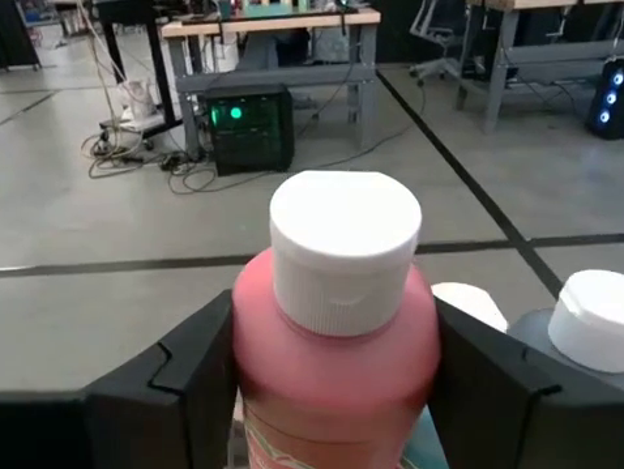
**Question:** Measuring distance in pixels from the image's bottom edge, which of the pink-red paint bottle @ (x=333, y=346) or the cap @ (x=345, y=248) is closer?
**Answer:** the pink-red paint bottle

**Question:** Suppose the image is a map with north at the bottom. Is the cap @ (x=345, y=248) north of the pink-red paint bottle @ (x=333, y=346)?
**Answer:** no

